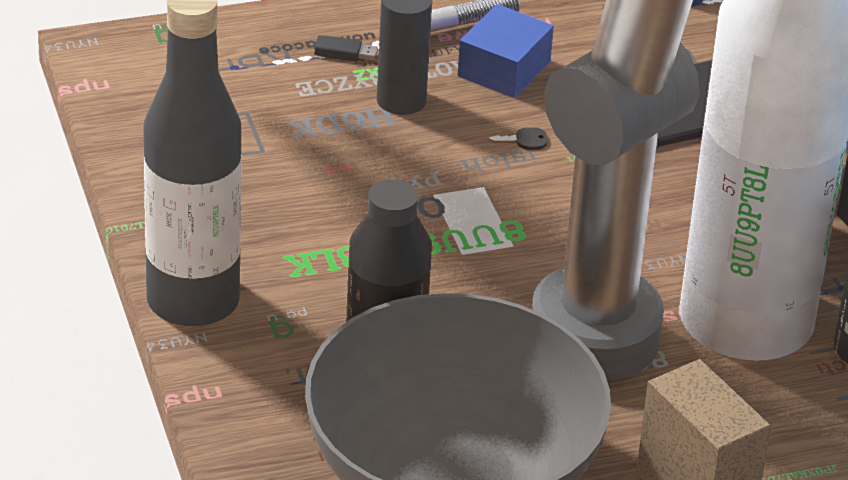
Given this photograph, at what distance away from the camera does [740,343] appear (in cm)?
186.2

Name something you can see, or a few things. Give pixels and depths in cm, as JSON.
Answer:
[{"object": "block", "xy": [505, 50], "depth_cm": 206.2}, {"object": "cylinder", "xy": [403, 55], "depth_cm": 201.8}]

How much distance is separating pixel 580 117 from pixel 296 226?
11.33 inches

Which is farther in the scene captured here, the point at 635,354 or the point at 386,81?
the point at 386,81

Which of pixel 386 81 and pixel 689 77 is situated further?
pixel 386 81

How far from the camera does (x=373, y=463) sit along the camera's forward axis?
1771 millimetres

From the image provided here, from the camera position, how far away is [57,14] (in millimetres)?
3506

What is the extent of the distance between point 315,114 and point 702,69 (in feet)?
0.919

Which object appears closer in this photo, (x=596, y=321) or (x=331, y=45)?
(x=596, y=321)

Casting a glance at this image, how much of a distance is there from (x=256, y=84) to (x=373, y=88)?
0.270 ft

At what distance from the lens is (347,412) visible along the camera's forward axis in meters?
1.778

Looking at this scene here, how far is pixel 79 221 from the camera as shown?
3.210 metres

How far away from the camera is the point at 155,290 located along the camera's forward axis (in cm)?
186.4

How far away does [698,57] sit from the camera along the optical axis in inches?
83.48

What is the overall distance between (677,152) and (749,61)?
304 mm

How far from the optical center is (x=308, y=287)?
1904mm

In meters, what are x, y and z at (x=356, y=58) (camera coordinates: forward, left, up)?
(2.093, 0.048, 0.129)

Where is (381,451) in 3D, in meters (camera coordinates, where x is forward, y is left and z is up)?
(1.780, 0.026, -0.128)
